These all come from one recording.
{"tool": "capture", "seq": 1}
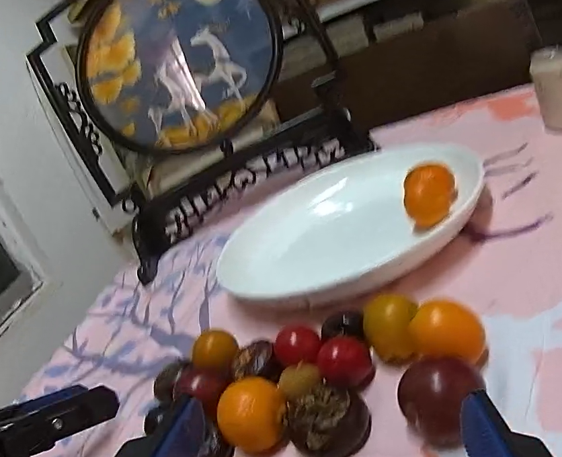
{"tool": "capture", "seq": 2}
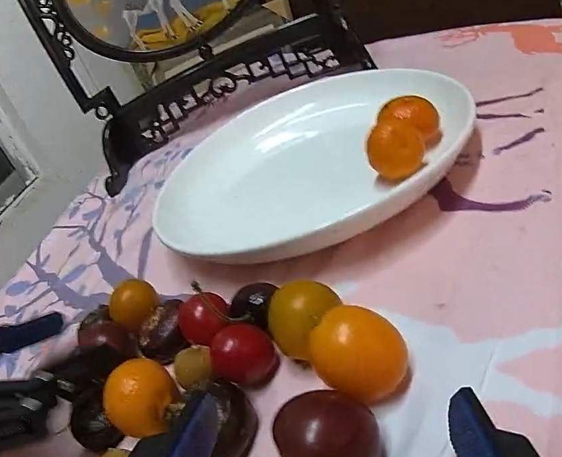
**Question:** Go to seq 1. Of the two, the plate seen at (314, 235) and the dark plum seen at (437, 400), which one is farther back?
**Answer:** plate

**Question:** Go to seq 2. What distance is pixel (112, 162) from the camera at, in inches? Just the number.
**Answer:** 21.9

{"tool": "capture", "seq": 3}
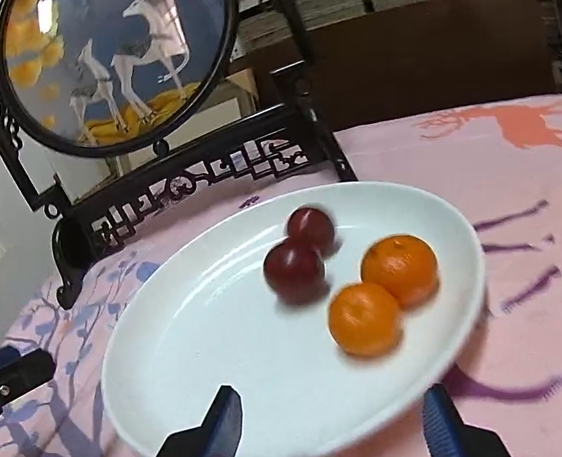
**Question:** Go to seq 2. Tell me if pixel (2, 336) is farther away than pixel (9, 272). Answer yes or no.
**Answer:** No.

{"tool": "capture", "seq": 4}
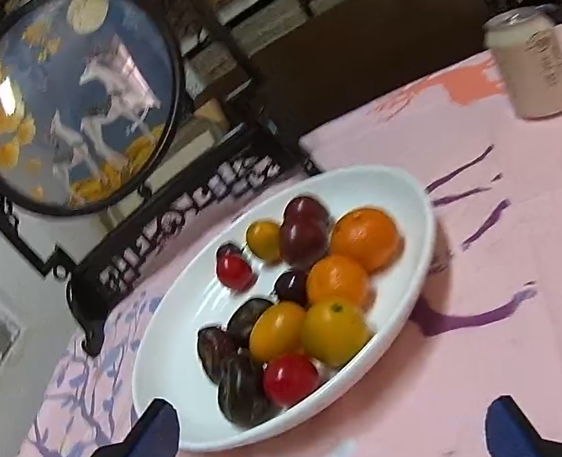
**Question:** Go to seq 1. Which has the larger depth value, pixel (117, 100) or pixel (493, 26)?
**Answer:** pixel (493, 26)

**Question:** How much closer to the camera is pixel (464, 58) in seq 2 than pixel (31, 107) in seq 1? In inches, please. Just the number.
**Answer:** 35.4

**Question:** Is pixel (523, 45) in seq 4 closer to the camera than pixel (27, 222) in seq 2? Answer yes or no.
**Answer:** Yes.

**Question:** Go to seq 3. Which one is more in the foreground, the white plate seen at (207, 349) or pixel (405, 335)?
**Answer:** pixel (405, 335)

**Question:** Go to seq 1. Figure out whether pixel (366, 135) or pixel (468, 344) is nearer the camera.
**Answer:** pixel (468, 344)

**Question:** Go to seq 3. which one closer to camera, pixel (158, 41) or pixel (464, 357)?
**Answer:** pixel (464, 357)

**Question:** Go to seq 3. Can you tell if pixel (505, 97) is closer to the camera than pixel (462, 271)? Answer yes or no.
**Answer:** No.

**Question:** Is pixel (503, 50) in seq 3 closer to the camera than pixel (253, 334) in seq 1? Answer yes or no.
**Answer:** No.

